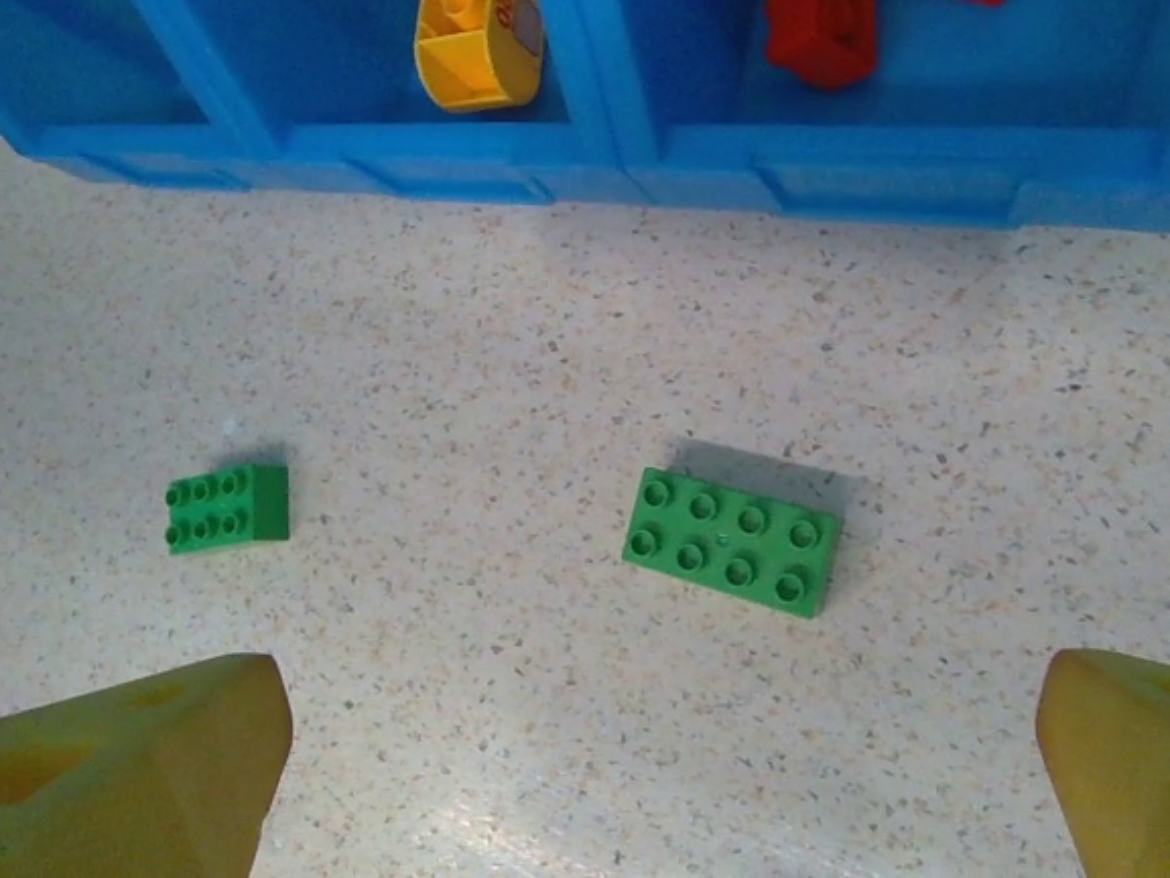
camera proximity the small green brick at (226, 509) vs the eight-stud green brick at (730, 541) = The eight-stud green brick.
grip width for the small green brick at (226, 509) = 3.1 centimetres.
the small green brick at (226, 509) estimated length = 5.3 centimetres.
